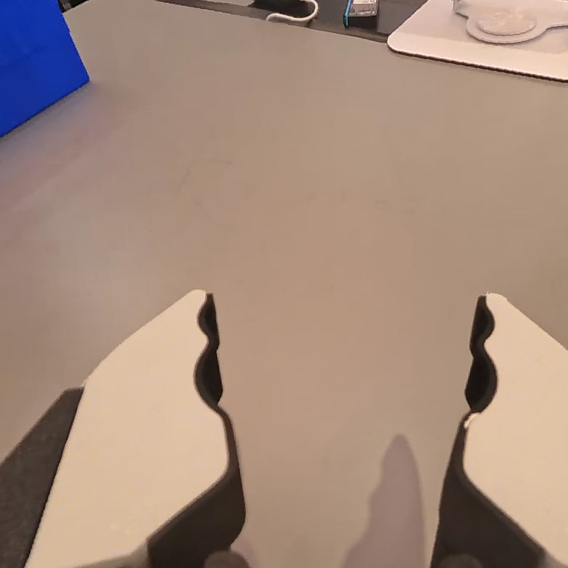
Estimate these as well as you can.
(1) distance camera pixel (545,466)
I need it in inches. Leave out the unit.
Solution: 2.6
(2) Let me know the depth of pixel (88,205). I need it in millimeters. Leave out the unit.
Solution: 433
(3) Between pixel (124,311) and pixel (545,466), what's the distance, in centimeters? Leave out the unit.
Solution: 31.3
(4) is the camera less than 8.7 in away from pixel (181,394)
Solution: Yes.
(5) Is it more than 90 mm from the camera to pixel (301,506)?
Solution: Yes.
